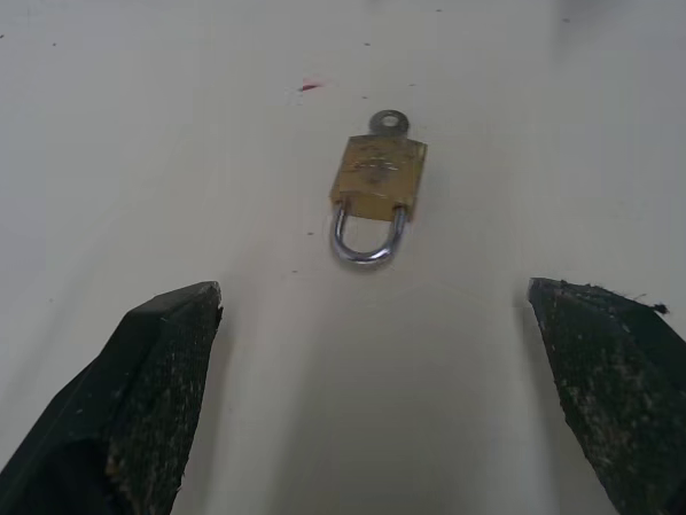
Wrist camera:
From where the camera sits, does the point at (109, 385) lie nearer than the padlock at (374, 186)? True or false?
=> true
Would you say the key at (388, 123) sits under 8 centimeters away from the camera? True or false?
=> false
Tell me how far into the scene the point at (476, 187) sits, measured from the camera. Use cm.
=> around 13.1 centimeters
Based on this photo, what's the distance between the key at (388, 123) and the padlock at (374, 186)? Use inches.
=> around 1.4 inches
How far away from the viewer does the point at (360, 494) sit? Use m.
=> around 0.095 meters
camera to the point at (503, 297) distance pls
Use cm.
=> around 11.3 centimeters
